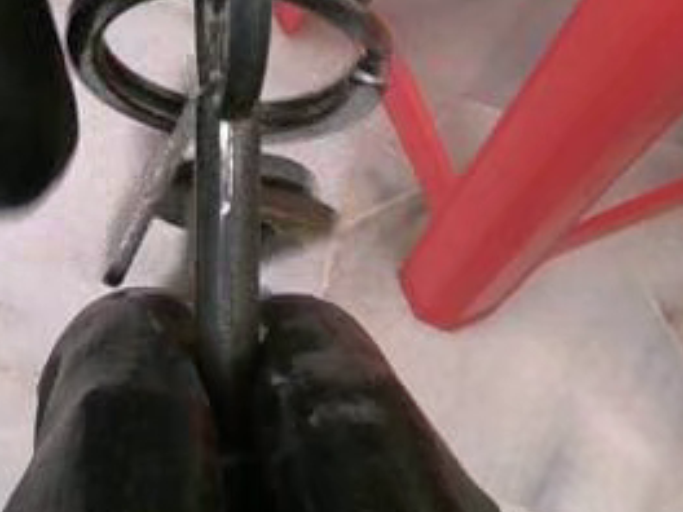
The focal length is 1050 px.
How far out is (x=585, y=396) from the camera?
87.7 centimetres

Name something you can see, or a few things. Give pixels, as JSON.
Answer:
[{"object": "key ring", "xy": [226, 34]}]

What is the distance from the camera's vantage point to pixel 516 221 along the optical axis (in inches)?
28.55

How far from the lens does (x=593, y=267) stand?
3.016ft

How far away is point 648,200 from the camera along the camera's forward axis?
2.661 feet

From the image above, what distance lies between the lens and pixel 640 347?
90.2cm

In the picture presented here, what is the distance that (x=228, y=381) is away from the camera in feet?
0.269

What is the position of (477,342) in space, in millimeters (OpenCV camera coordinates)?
(108, 71, 875)

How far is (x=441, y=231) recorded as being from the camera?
78.9cm

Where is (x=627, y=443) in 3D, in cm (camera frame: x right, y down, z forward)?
(22.6, 15.1, 87.1)

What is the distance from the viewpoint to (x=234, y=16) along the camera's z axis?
0.083 metres
